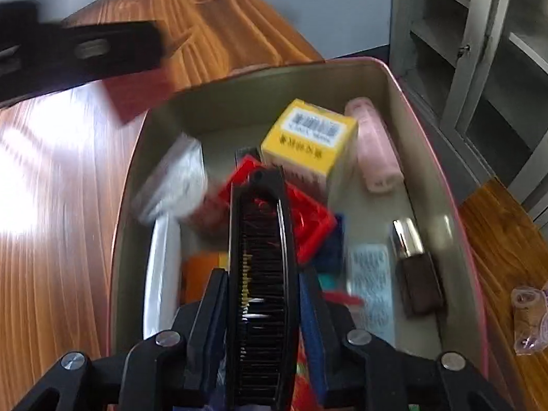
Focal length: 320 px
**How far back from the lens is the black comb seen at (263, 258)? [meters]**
about 0.109m

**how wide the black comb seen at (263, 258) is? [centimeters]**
about 2.3cm

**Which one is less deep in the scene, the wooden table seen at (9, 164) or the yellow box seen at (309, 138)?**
the yellow box

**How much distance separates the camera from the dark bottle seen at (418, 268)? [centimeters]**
about 16.6cm

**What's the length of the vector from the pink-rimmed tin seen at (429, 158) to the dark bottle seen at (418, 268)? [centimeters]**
about 6.3cm

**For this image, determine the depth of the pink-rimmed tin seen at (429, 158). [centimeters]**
about 15.8cm

